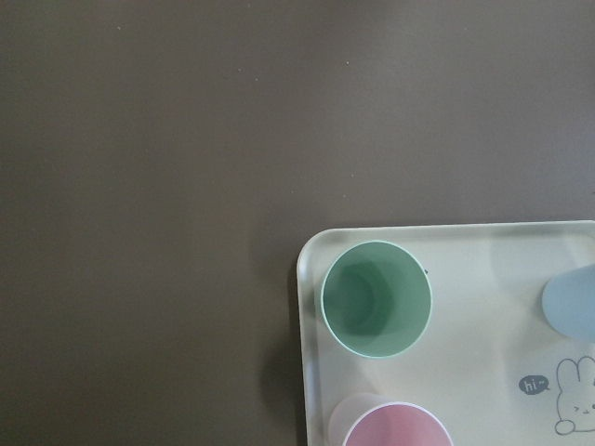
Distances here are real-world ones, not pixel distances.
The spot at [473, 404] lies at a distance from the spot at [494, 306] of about 8.6 cm.
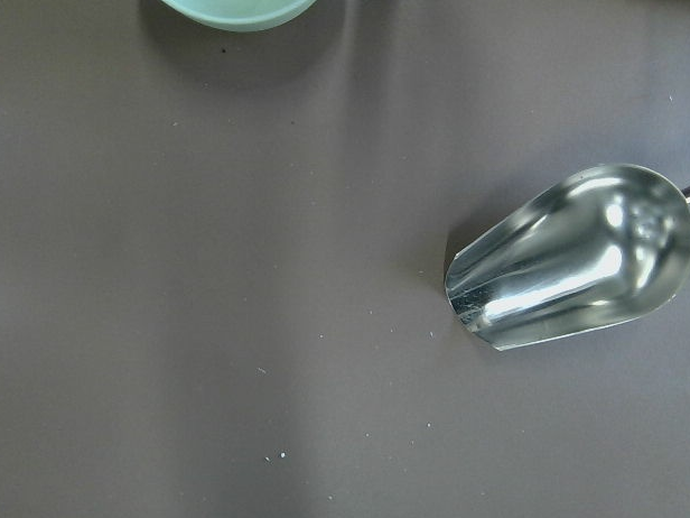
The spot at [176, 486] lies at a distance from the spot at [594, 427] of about 29.1 cm.
